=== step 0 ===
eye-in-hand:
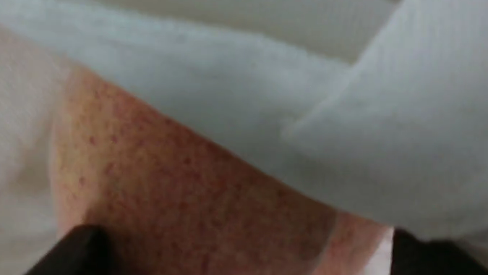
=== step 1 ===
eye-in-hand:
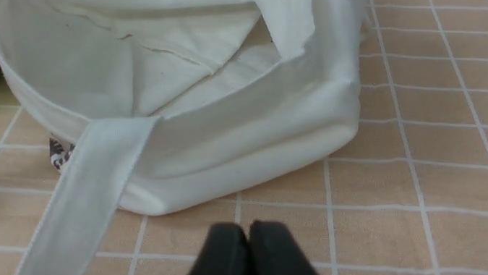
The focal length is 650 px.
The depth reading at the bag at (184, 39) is 42.6 cm.
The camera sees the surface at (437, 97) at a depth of 41.4 cm.
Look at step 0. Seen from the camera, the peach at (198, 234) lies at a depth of 9.9 cm.
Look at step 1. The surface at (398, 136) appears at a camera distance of 37.9 cm.
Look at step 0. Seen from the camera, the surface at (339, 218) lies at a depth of 10.2 cm.
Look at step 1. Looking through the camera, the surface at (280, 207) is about 32.6 cm away.
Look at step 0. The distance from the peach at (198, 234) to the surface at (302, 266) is 1.6 cm.
